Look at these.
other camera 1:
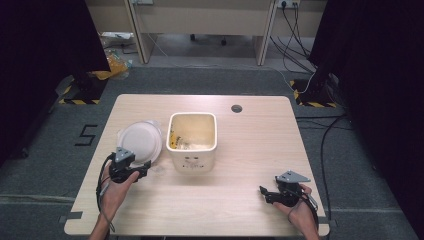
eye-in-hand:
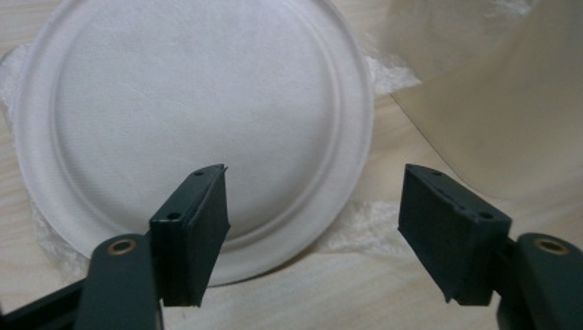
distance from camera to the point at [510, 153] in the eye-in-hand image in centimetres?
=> Roughly 15.0 centimetres.
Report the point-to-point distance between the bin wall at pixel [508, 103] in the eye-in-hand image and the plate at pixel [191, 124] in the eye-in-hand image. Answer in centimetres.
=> Roughly 14.6 centimetres.
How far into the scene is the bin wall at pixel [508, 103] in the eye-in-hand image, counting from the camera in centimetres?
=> Roughly 13.4 centimetres.
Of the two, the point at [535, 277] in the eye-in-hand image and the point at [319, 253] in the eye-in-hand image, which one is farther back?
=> The point at [319, 253] in the eye-in-hand image.
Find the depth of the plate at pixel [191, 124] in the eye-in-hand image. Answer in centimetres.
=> Roughly 14.2 centimetres.
